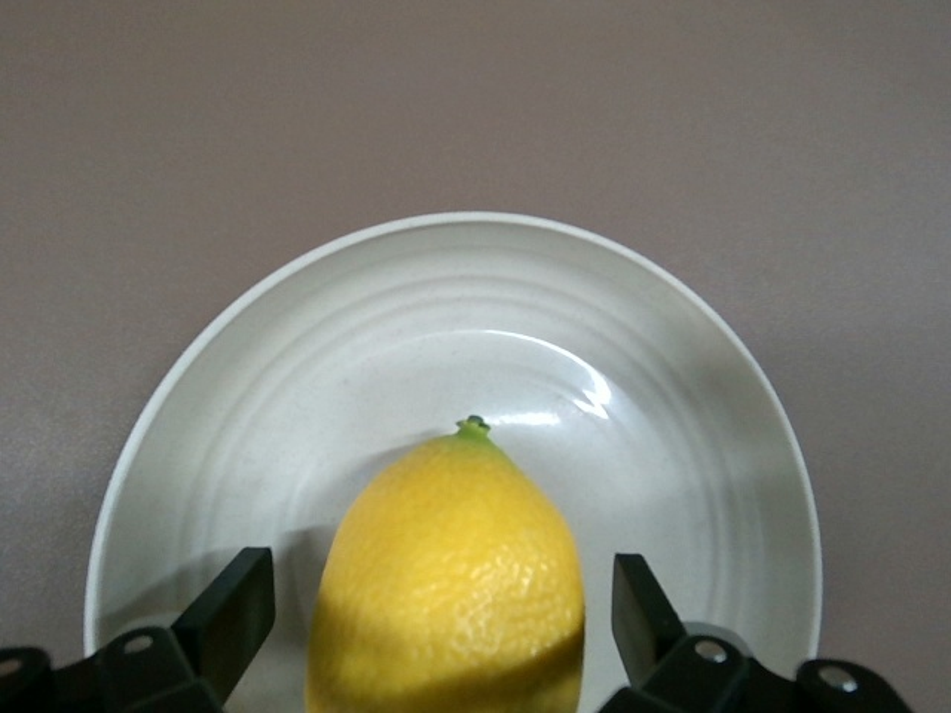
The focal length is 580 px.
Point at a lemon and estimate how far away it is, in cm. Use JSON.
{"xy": [450, 605], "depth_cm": 11.2}
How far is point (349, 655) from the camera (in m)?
0.114
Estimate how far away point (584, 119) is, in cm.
20.3
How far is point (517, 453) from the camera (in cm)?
17.2
